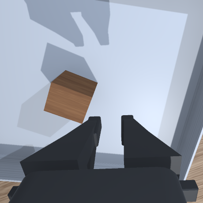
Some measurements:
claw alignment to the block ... 4.4cm to the left and 0.7cm up
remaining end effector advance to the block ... 3.9cm
